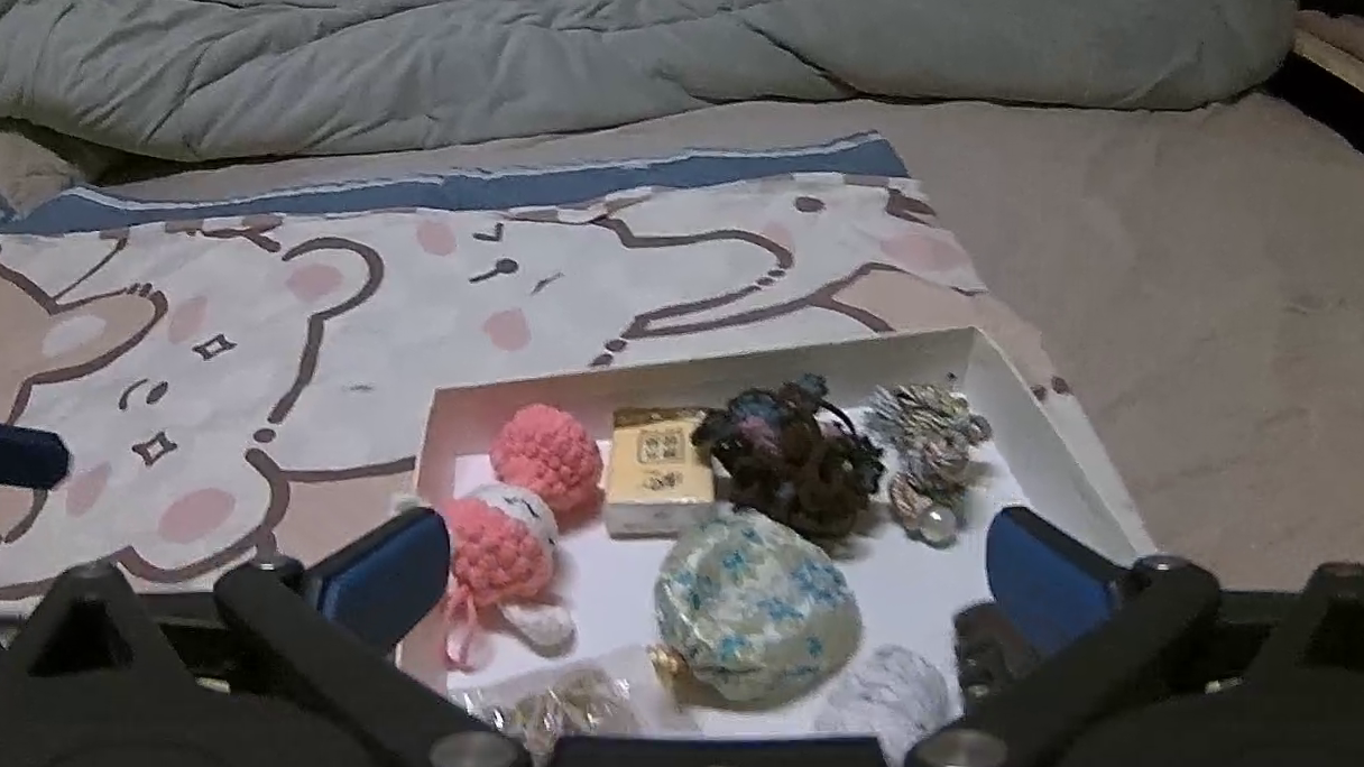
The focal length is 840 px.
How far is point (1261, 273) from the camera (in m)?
0.63
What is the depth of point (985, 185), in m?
0.74
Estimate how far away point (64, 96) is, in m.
0.65
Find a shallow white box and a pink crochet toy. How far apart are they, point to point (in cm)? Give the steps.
Shallow white box: at (1045, 462), depth ≈ 40.8 cm
Pink crochet toy: at (541, 452), depth ≈ 39.0 cm
Offset in the image plane ≈ 25.5 cm
Depth offset = 40.8 - 39.0 = 1.8 cm
Total distance = √(offset in the image plane² + depth offset²) = √(25.5² + 1.8²) = 25.6 cm
